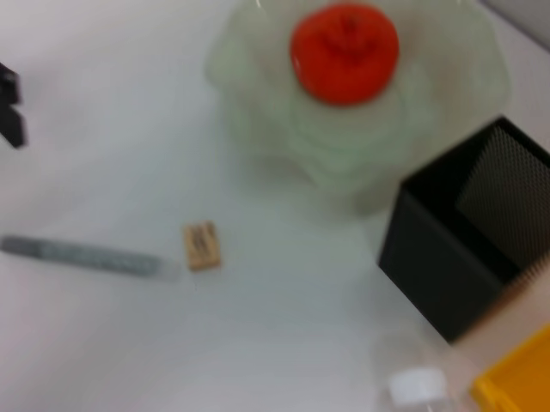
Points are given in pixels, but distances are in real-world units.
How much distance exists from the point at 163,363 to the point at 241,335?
0.169 feet

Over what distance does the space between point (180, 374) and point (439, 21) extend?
0.33 metres

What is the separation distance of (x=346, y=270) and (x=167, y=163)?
165 millimetres

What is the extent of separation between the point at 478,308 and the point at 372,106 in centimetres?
20.4

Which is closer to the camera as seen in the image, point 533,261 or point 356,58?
point 533,261

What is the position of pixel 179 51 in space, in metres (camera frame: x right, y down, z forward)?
(-0.092, -0.142, 0.474)

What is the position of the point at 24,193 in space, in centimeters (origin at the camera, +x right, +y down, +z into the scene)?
(-19.7, -1.1, 40.3)

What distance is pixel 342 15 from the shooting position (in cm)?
38.5

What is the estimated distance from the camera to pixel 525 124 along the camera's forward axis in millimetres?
412

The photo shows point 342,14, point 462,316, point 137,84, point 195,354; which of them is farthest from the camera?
point 137,84

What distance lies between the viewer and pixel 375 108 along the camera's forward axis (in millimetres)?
423

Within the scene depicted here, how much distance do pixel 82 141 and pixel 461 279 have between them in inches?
12.31

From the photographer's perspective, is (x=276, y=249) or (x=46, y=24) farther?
(x=46, y=24)

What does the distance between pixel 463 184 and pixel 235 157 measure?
0.569 feet

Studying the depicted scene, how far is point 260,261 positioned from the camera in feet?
1.20

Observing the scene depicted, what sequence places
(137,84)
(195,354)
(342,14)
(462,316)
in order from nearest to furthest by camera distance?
1. (462,316)
2. (195,354)
3. (342,14)
4. (137,84)

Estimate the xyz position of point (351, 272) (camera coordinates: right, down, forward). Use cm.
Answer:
(4.9, 4.5, 35.7)

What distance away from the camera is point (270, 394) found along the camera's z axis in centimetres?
32.0

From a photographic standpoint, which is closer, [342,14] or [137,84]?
[342,14]

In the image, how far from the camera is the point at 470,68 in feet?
1.33

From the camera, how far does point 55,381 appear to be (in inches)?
12.99

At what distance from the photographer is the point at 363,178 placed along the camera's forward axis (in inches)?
15.48

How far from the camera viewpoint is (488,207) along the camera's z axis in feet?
1.09
